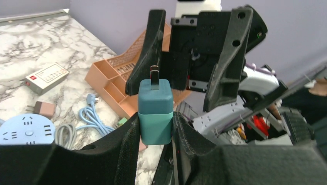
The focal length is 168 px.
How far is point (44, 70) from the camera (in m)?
0.507
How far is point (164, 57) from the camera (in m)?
0.226
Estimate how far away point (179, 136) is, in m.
0.092
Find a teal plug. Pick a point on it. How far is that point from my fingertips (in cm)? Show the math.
Where the fingertips would meet: at (156, 115), depth ≈ 14.9 cm
Teal plug: at (155, 101), depth ≈ 12.0 cm
Forward = object depth - fingertip depth = 12.0 - 14.9 = -2.9 cm
Right of the fingertips ≈ 0.1 cm
Down from the fingertips ≈ -1.3 cm
Total distance = sqrt(forward^2 + right^2 + down^2) = sqrt((-2.9)^2 + 0.1^2 + (-1.3)^2) = 3.2 cm
